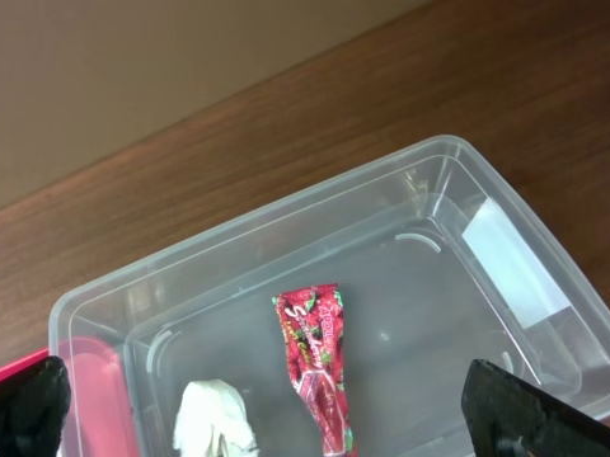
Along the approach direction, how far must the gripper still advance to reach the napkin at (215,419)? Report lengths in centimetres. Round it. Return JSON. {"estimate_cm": 14}
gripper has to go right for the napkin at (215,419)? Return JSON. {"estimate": false}
